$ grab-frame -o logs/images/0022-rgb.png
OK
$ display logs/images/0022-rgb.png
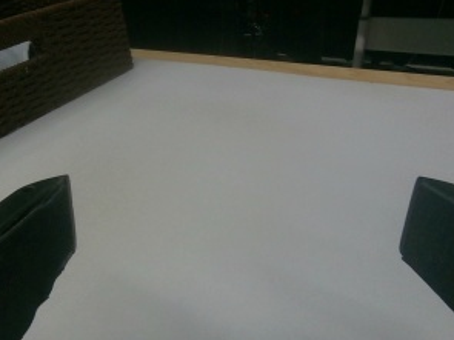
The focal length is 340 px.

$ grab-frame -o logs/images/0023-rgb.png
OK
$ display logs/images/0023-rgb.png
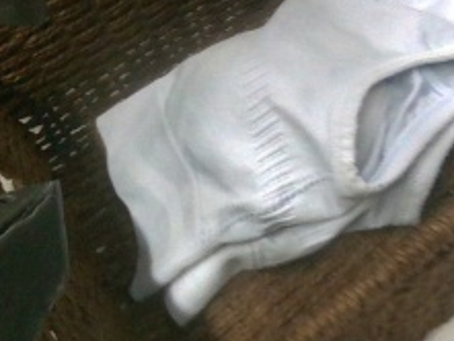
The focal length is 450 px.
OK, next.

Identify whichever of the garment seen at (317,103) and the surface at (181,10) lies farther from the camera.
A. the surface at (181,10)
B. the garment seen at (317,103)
A
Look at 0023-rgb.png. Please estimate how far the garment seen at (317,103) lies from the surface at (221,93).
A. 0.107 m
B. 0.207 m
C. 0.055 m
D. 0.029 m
C
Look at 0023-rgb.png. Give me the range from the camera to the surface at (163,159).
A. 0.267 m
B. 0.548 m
A
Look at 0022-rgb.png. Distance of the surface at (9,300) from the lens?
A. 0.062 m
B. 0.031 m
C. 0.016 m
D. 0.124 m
A
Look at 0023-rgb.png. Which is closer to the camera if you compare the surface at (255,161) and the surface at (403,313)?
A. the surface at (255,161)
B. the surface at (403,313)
B
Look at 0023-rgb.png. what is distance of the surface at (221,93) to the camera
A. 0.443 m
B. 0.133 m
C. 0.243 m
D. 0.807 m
C
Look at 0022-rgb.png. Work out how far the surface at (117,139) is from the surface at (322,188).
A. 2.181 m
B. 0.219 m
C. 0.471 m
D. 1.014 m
B
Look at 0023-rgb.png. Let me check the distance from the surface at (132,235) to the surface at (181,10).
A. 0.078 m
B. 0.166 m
B
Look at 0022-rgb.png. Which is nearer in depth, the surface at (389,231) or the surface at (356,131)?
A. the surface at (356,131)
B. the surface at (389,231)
B
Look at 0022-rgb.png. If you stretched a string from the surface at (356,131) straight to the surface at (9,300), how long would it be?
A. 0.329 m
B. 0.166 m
A
